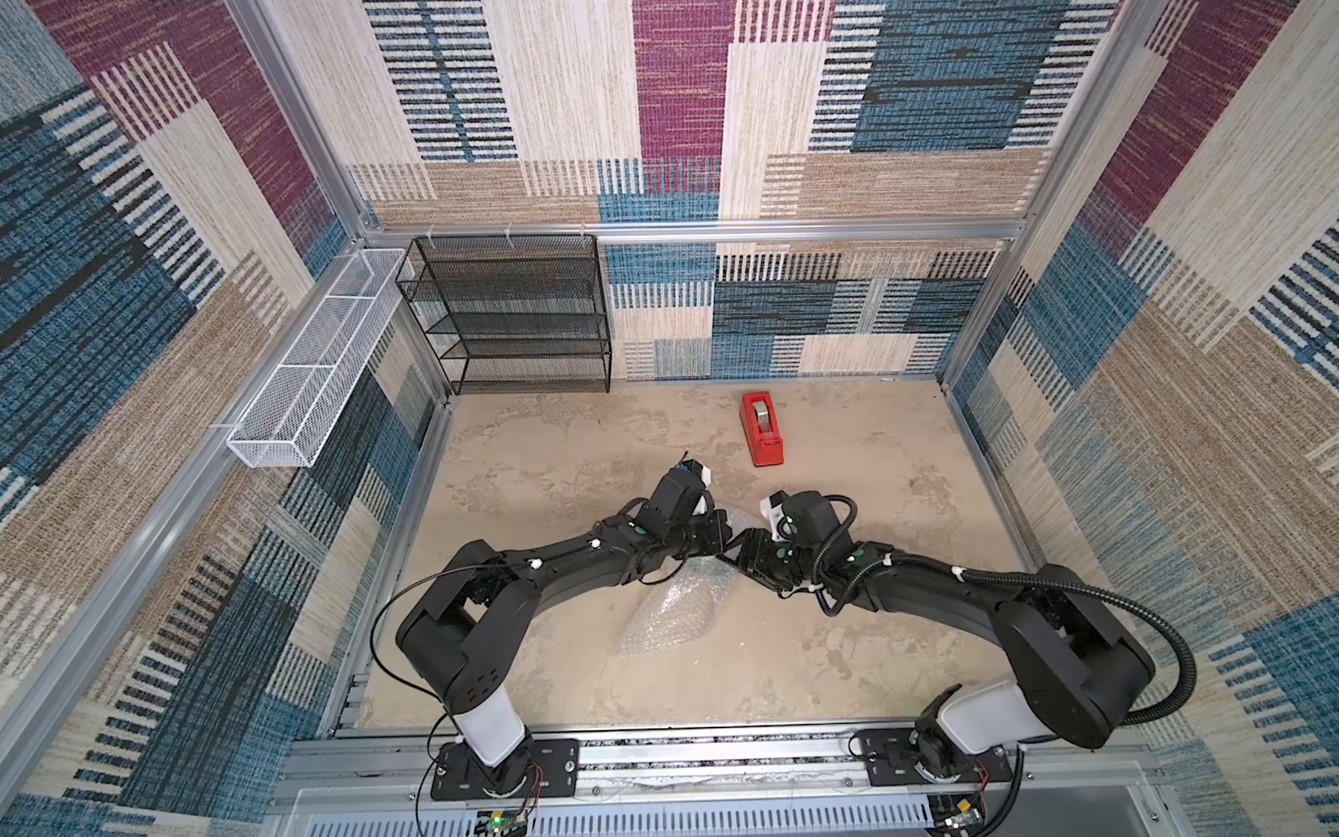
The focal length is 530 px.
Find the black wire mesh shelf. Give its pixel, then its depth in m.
(508, 314), 1.121 m
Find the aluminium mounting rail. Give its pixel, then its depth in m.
(812, 770), 0.753 m
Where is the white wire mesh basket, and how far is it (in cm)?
(292, 415), 72.2 cm
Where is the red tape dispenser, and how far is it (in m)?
(757, 411), 1.079 m
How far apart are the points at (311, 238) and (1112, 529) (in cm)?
132.3
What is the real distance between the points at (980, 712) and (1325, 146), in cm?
67.3
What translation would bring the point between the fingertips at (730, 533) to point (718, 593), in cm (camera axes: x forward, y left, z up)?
-4.0, 2.3, -9.0
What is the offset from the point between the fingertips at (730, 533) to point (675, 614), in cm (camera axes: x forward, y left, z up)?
-0.4, 9.3, -13.6
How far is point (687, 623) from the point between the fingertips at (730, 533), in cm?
16.6
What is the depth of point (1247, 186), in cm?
60.2
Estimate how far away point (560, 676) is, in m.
0.84
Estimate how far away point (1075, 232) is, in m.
0.86
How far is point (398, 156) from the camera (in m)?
0.85
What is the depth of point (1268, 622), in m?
0.60
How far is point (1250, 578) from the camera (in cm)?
61.3
